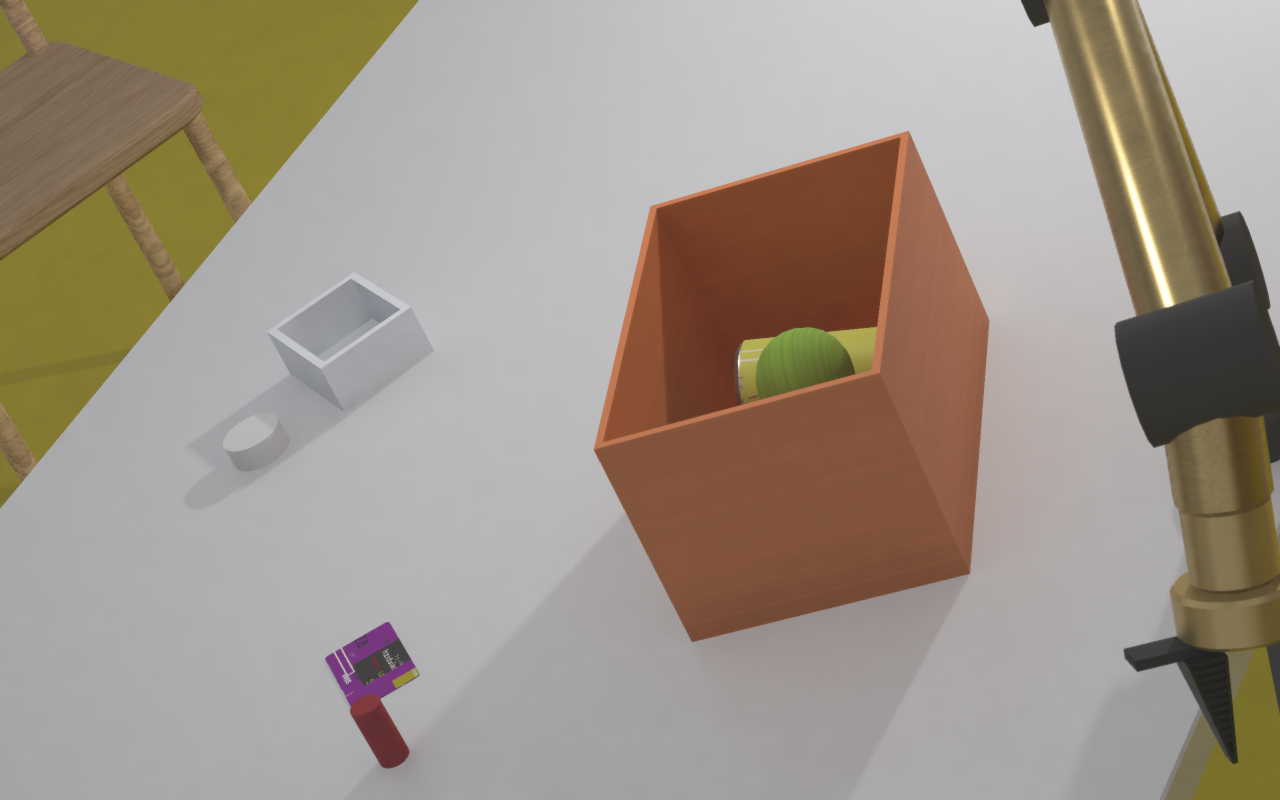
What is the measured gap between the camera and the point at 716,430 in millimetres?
2185

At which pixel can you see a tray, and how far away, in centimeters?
(350,341), 283.7 centimeters

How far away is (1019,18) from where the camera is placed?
9.286 ft

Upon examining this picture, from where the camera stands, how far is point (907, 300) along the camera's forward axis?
7.403 feet

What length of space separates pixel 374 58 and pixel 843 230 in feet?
3.230

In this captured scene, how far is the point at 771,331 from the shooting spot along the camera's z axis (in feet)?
8.175

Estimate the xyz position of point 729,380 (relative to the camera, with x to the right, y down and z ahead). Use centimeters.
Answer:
(6.6, -1.4, 250.0)

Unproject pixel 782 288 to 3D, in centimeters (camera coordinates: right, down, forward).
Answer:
(10.4, -8.2, 246.8)

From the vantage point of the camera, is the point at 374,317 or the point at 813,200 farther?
the point at 374,317

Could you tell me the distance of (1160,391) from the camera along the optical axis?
1.654 meters

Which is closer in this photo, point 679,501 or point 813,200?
point 679,501

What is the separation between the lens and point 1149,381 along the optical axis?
65.15 inches

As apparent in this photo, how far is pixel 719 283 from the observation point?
247.3 centimetres

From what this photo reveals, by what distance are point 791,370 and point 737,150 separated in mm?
628

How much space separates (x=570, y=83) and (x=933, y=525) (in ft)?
3.219

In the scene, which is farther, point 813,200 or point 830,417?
point 813,200

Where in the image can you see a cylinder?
[379, 731]

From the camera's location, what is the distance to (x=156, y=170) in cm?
493.0

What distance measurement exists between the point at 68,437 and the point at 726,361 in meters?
0.692
